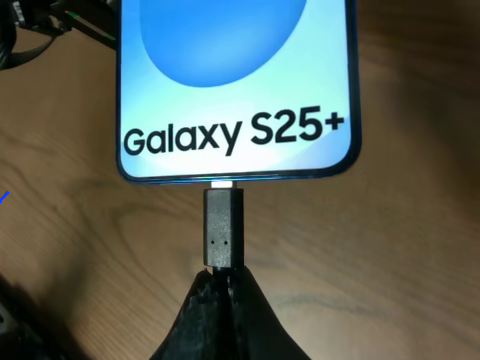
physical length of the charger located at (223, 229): 22 mm
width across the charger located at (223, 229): 11 mm
